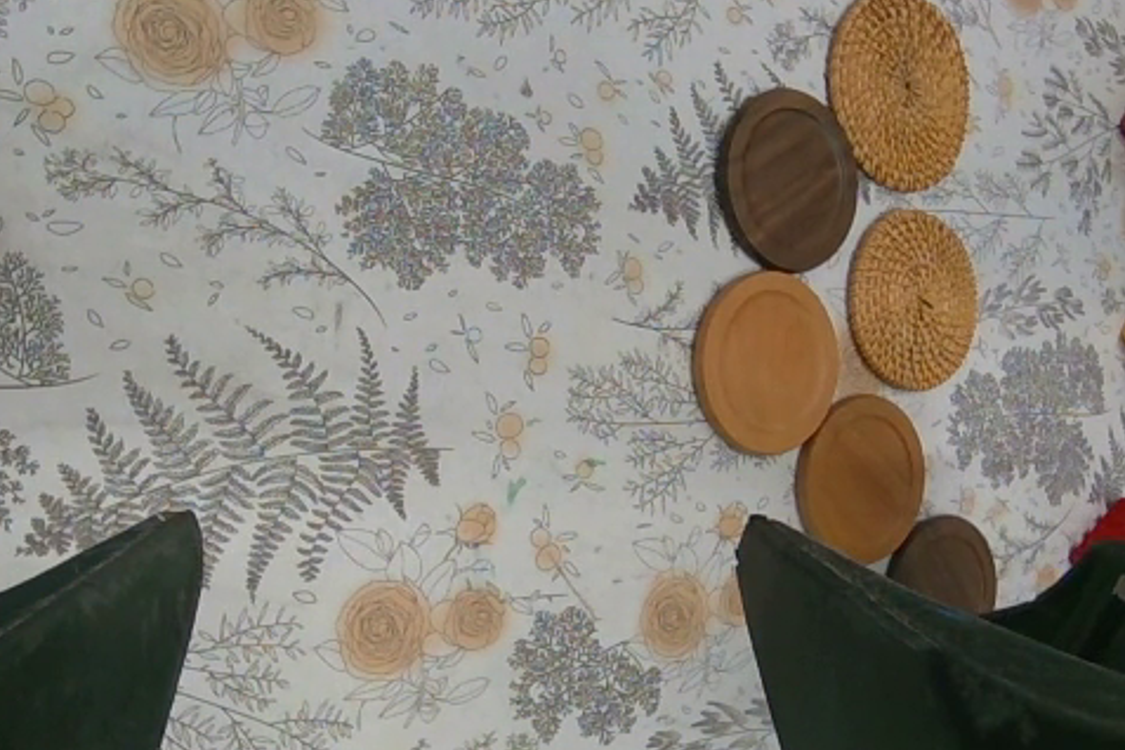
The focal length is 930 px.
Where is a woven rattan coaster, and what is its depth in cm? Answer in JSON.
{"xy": [899, 76], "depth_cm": 48.8}
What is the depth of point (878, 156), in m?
0.483
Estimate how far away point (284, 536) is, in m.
0.353
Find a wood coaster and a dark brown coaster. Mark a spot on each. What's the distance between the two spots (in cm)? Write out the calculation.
Wood coaster: at (767, 345), depth ≈ 45.1 cm
Dark brown coaster: at (788, 175), depth ≈ 45.4 cm
Difference in the image plane ≈ 8.5 cm
Depth difference = 45.4 − 45.1 = 0.3 cm
Distance = √(difference in the image plane² + depth difference²) = √(8.5² + 0.3²) = 8.5 cm
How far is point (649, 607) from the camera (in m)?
0.432
